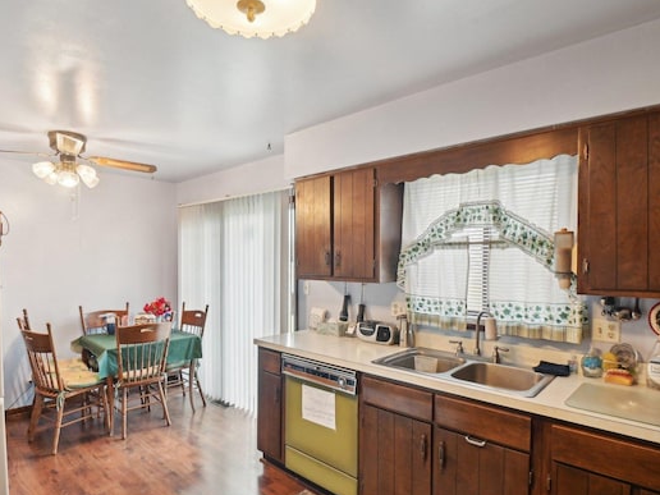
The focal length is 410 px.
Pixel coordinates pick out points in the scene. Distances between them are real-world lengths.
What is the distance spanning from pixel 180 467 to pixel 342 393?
1.43 meters

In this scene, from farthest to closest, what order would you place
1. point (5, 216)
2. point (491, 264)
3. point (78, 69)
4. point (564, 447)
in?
1. point (5, 216)
2. point (491, 264)
3. point (78, 69)
4. point (564, 447)

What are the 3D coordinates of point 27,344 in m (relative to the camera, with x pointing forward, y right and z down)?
(3.05, -2.39, 0.77)

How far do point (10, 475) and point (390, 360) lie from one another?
276 centimetres

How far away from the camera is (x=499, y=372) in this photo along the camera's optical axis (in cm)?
232

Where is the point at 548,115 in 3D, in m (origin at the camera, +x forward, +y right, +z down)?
(2.01, 1.03, -0.63)

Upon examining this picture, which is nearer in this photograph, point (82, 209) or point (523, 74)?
point (523, 74)

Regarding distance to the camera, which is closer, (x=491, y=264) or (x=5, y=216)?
(x=491, y=264)

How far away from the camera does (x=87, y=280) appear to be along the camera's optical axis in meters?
4.23

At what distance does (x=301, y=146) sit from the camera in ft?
10.2

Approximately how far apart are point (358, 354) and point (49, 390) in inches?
99.6

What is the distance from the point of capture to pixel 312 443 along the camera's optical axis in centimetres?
257

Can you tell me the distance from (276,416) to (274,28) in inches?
97.8

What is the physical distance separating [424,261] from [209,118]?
5.76 ft

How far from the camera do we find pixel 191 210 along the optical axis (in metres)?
4.63

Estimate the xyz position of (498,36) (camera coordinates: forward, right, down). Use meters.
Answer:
(1.85, 0.73, -0.93)

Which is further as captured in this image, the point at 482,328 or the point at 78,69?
the point at 482,328

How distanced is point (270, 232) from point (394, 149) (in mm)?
1547

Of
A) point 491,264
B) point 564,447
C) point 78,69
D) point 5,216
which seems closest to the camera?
point 564,447

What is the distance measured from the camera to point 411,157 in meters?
2.51

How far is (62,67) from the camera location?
197 cm

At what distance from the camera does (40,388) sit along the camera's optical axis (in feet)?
10.3

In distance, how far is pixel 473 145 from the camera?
7.44 feet
